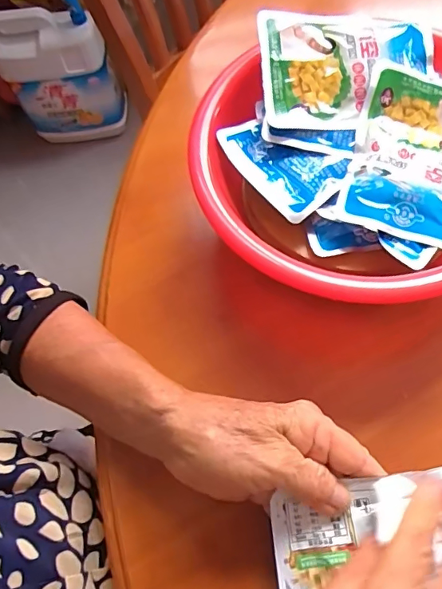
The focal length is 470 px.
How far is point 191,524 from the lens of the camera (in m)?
0.29

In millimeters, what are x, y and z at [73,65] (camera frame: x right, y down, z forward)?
(-348, -556, 1178)

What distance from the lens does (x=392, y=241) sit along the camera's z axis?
11.66 inches

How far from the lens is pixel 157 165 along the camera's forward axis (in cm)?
42.0

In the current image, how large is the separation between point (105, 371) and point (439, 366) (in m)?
0.21

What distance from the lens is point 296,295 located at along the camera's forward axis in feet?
1.14

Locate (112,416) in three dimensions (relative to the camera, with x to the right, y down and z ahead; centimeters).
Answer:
(-6.1, 7.0, 28.0)

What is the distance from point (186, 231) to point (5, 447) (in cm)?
19.7

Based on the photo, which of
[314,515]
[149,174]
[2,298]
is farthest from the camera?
[149,174]

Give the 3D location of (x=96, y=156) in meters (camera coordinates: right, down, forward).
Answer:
(-0.364, -0.415, 1.451)

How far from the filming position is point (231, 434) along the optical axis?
0.24 metres

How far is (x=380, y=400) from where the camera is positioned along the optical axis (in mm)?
304

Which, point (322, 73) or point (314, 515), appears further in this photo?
point (322, 73)

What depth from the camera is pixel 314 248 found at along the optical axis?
313 mm

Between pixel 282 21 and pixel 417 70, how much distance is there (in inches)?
4.06

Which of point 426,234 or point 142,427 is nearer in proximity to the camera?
point 142,427

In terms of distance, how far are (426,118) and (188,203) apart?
19.4 cm

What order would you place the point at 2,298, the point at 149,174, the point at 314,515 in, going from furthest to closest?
1. the point at 149,174
2. the point at 2,298
3. the point at 314,515

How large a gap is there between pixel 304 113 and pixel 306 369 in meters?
0.18

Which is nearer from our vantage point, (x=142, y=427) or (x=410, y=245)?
(x=142, y=427)

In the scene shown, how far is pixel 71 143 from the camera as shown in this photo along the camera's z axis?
1.42 meters

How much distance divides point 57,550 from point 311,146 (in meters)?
0.30

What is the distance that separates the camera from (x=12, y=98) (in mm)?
1301
